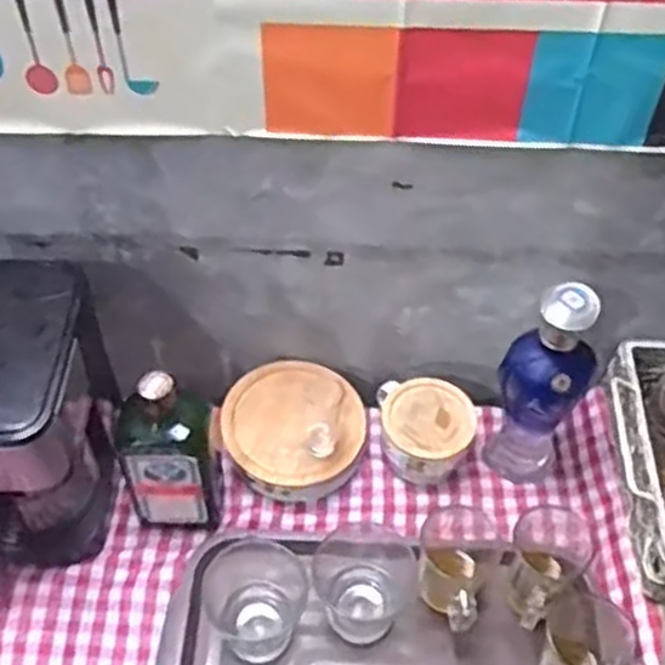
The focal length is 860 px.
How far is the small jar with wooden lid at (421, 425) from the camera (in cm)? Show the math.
Endpoints: (425, 377), (425, 486)
Physical size ≈ 11.8 cm
Size in the image = 486 - 377 = 109 px
Distance = focal length * physical size / size in the image = 860 * 11.8 / 109 = 93.1 cm
